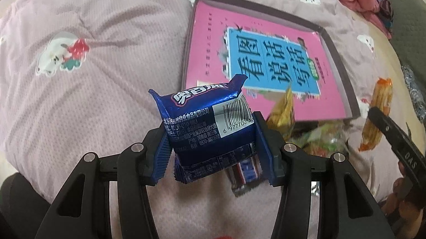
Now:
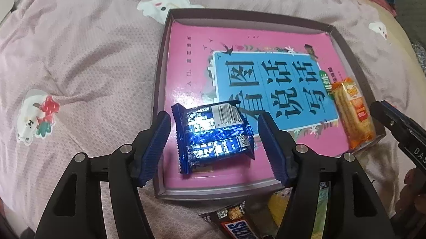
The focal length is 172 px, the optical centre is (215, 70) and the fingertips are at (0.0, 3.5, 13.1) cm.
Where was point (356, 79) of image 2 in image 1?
[338, 71]
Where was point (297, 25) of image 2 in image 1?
[294, 22]
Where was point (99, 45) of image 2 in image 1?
[137, 6]
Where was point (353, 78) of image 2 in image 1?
[335, 69]
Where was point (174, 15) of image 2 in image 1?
out of view
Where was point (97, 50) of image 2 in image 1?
[134, 9]
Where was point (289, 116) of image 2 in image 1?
[281, 81]
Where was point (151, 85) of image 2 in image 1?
[180, 40]
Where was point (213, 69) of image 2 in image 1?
[227, 38]
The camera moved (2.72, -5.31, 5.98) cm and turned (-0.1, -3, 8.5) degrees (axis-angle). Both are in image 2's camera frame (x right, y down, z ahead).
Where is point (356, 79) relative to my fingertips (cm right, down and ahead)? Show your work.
Same point in image 1: (338, 71)
Lens distortion: too large to triangulate
Estimated depth ≈ 21.7 cm
Right of the camera ≈ 23.7 cm
Down from the camera ≈ 1.5 cm
Offset = (right, down, depth) − fingertips = (23.7, 1.5, 21.7) − (0.0, 3.5, 13.1) = (23.7, -2.0, 8.6) cm
Between the fingers? no
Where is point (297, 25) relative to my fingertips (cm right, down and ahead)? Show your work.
Same point in image 1: (294, 22)
Lens distortion: too large to triangulate
Estimated depth ≈ 26.7 cm
Right of the camera ≈ 14.2 cm
Down from the camera ≈ -7.8 cm
Offset = (right, down, depth) − fingertips = (14.2, -7.8, 26.7) − (0.0, 3.5, 13.1) = (14.2, -11.3, 13.6) cm
Between the fingers? no
